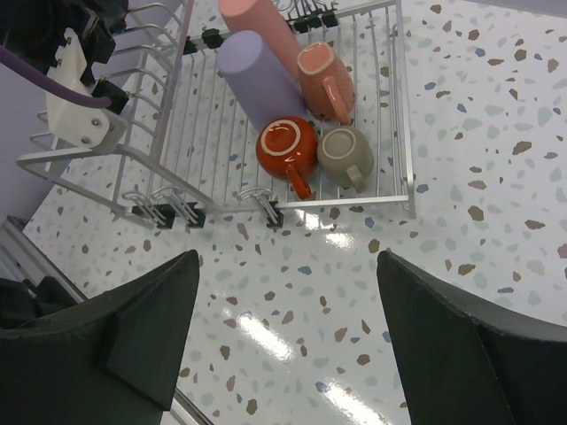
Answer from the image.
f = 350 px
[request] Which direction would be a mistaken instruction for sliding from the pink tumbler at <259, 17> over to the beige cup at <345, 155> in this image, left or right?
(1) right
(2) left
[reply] (2) left
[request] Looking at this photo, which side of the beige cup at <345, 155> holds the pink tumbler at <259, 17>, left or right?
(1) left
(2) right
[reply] (1) left
